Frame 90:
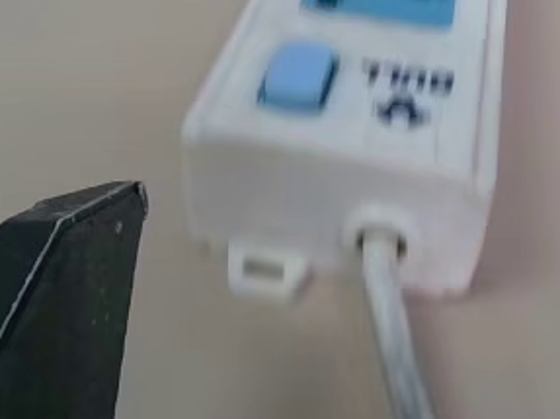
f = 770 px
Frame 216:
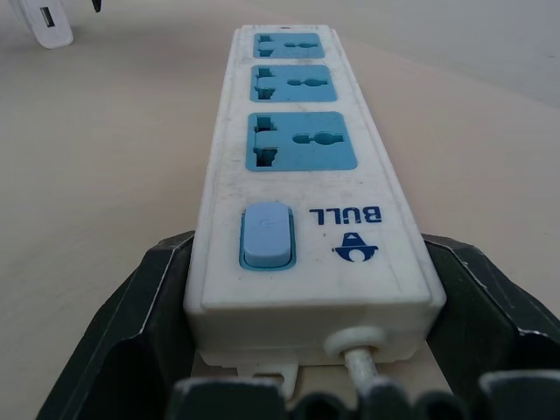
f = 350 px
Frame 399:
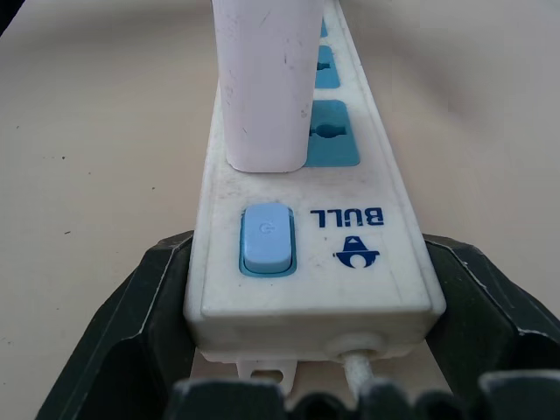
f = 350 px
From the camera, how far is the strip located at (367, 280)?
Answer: 7.4 centimetres
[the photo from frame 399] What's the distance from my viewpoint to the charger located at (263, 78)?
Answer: 7.5 centimetres
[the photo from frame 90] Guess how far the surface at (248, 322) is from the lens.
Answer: 16.4 centimetres
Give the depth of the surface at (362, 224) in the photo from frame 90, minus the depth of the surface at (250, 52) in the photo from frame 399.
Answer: 8.4 centimetres
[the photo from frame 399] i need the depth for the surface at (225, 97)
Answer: 8.2 centimetres
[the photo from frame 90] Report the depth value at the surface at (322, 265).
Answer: 16.8 centimetres
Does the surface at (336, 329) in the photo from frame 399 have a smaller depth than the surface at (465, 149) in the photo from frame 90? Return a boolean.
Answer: True
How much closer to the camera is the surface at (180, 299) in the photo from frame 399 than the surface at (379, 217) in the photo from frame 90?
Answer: 8.0 centimetres
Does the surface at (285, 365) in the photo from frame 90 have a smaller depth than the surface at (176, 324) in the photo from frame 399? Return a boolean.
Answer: False
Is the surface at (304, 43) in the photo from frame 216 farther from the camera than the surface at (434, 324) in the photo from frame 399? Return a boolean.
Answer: True
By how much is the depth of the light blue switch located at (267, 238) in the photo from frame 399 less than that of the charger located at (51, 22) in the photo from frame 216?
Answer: 15.4 centimetres
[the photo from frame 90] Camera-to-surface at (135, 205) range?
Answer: 10.3 centimetres
